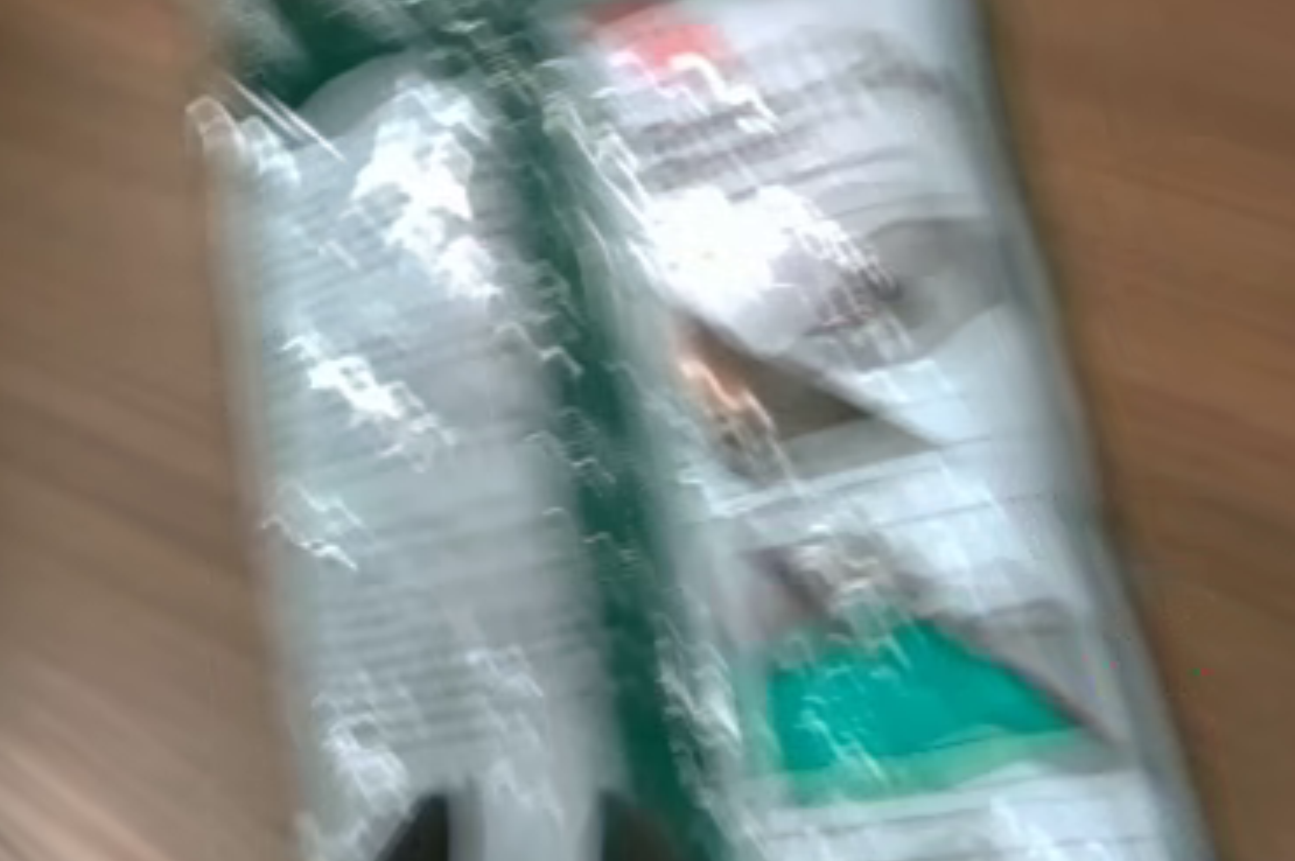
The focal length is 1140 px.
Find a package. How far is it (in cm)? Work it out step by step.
Pixel: (694, 568)
Edge pixels: (280, 618), (1069, 397)
Apparent size = √((1069 − 280)² + (618 − 397)²) = 819 px
Physical size ≈ 14.2 cm
Distance from the camera = focal length × physical size / apparent size = 1140 × 14.2 / 819 = 19.8 cm
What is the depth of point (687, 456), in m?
0.19
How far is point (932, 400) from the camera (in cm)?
18.4
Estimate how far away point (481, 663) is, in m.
0.20
